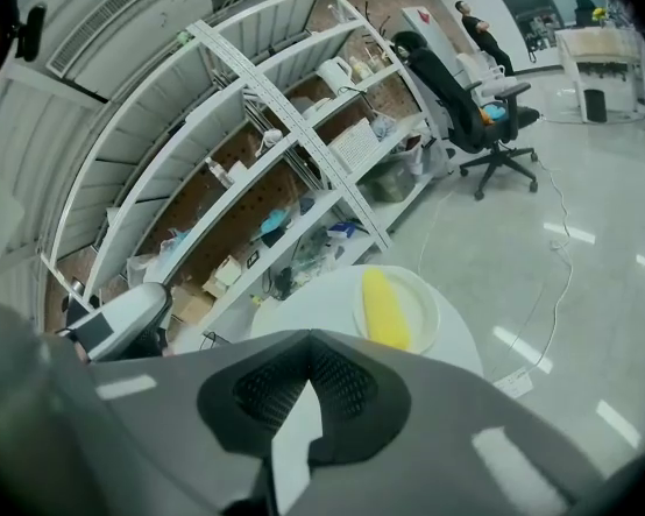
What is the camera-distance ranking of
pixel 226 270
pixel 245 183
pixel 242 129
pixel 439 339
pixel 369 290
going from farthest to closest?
pixel 242 129
pixel 226 270
pixel 245 183
pixel 369 290
pixel 439 339

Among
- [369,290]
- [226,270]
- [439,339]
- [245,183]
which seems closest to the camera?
[439,339]

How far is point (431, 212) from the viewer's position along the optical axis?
1204 millimetres

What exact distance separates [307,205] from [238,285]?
691 millimetres

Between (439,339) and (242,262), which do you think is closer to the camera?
(439,339)

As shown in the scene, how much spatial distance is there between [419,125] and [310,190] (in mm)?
1122

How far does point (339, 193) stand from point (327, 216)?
0.622 metres

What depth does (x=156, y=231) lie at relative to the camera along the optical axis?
120.2 cm

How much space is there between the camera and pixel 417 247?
1.112m

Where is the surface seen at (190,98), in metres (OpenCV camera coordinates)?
(-1.009, -1.221, 0.824)

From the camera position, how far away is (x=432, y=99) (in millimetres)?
1261

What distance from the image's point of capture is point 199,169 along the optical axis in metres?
1.161

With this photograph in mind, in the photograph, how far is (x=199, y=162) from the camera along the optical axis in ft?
3.604

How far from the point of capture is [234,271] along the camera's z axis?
1062 mm

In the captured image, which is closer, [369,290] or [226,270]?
[369,290]

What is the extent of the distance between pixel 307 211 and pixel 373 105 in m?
1.471

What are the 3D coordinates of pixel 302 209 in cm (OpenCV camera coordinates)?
(-12.9, -31.3, 108.9)

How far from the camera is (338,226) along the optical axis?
1466mm

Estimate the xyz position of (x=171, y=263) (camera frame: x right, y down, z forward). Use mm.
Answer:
(-869, 49, 820)

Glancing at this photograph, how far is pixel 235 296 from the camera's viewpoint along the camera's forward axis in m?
1.033

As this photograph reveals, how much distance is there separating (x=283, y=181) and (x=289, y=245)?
0.759 meters

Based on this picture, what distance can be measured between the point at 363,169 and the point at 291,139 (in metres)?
0.477

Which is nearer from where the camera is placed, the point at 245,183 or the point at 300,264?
the point at 245,183
